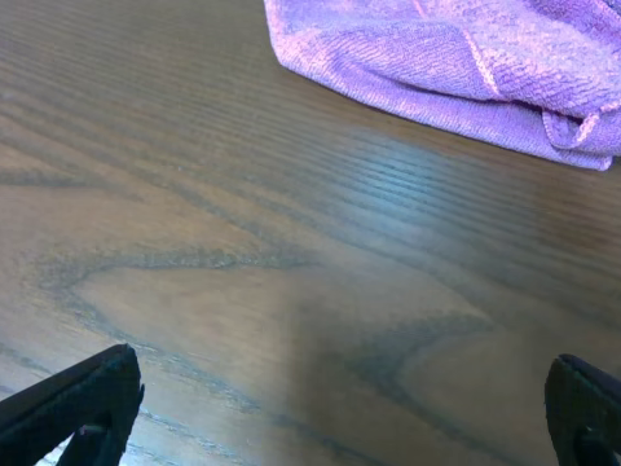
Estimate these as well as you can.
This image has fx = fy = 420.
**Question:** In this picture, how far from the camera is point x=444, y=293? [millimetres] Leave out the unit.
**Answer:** 179

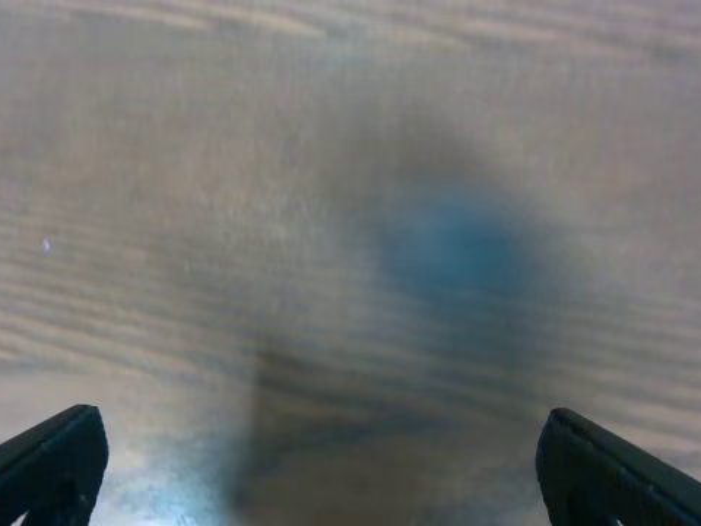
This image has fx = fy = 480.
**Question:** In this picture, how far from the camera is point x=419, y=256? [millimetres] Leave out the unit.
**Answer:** 197

